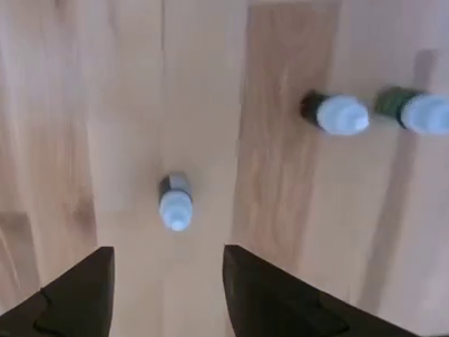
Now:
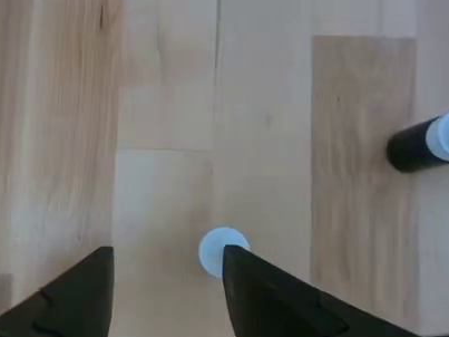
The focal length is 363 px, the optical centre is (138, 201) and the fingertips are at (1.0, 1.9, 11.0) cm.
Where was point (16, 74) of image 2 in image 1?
out of view
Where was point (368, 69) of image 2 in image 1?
[296, 31]
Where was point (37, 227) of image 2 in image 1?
[37, 174]
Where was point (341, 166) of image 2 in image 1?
[263, 117]
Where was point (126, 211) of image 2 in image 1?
[100, 163]
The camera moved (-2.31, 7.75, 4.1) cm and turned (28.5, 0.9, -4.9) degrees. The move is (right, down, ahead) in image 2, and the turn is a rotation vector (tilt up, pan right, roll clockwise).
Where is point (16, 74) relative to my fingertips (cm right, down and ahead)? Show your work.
Same point in image 1: out of view, so can't triangulate
Depth ~ 16.9 cm
Right of the camera = (x - centre x) * depth / focal length = (16 - 138) * 16.9 / 363 = -5.7 cm
Down from the camera = (y - centre y) * depth / focal length = (74 - 201) * 16.9 / 363 = -5.9 cm
From the fingertips = (right, down, depth) - fingertips = (-5.7, -5.9, 16.9) - (1.0, 1.9, 11.0) = (-6.7, -7.8, 5.9) cm
Would the fingertips close on that exact spot? no
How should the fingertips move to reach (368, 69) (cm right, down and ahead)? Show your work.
Same point in image 1: (296, 31)
Lens distortion: small
Corrected for the turn = (296, 31) rotated by (-28.5, -0.9, 4.9) degrees = (281, 235)
Parallax in y = 235 - 69 = 166 px
Pixels from centre = 235 - 201 = 34 px
Depth = (focal length * move down - pixels from centre * move ahead) / parallax = (363 * 7.75 - 34 * 4.1) / 166 = (2813.25 - 139.4) / 166 = 2673.85 / 166 = 16.1 cm
Right of the camera ~ 10.4 cm
Down from the camera ~ -5.9 cm
From the fingertips = (right, down, depth) - fingertips = (10.4, -5.9, 16.1) - (1.0, 1.9, 11.0) = (9.4, -7.8, 5.1) cm
Would the fingertips close on that exact spot? no
